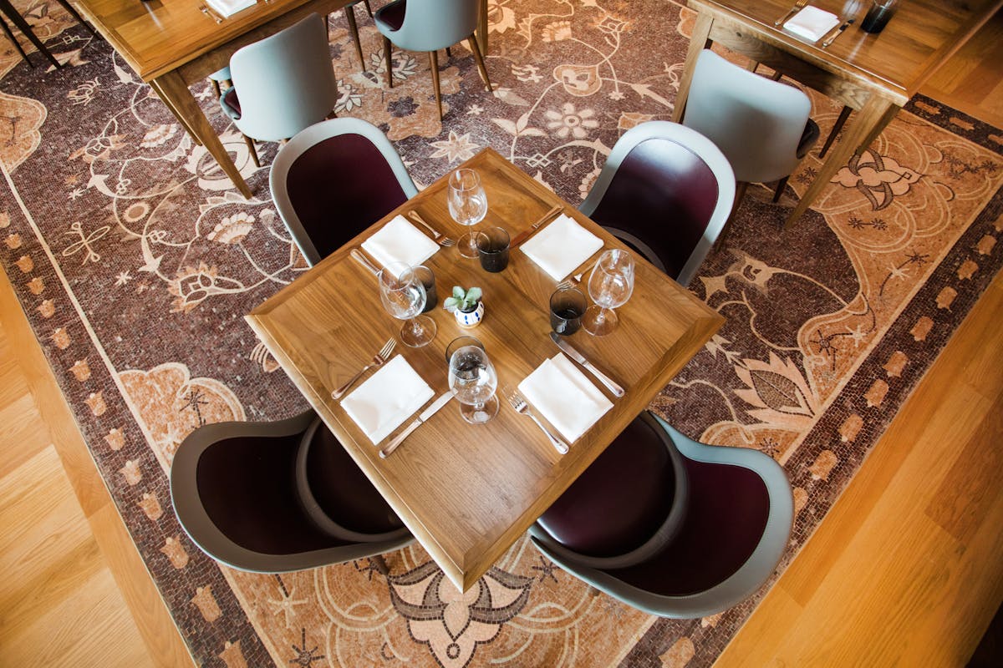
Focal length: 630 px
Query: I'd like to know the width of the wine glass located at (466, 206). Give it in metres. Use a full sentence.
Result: The span of the wine glass located at (466, 206) from edge to edge is 0.09 m.
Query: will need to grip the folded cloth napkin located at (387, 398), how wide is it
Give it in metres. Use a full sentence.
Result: Measured across, the folded cloth napkin located at (387, 398) comes to 0.12 m.
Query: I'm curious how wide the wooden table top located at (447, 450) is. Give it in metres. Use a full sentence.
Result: The wooden table top located at (447, 450) measures 0.89 m across.
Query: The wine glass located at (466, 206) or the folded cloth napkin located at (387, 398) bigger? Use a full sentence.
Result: The bigger of the two, the wine glass located at (466, 206) or the folded cloth napkin located at (387, 398), is the wine glass.
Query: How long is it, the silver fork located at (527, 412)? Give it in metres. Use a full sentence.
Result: The longest side of the silver fork located at (527, 412) is approximately 0.20 m.
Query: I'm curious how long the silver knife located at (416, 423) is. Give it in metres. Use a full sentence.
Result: Taking its longest dimension, the silver knife located at (416, 423) measures about 0.21 m.
